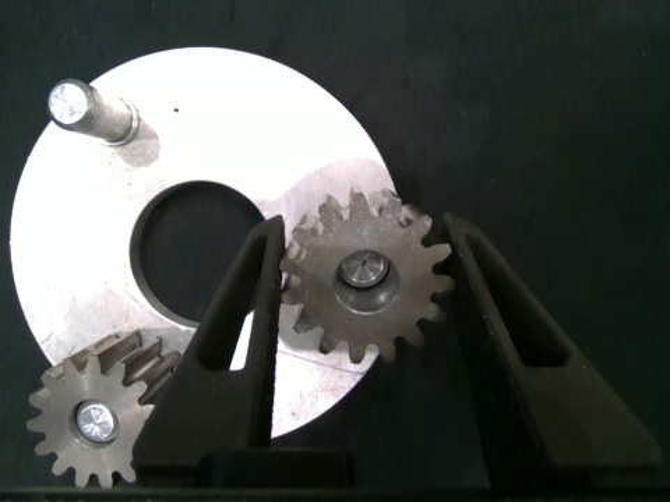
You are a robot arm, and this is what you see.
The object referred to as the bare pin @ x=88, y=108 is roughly 1 inch long.
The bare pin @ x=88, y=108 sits 5 inches from the camera.
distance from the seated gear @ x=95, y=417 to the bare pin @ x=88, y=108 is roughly 4 inches
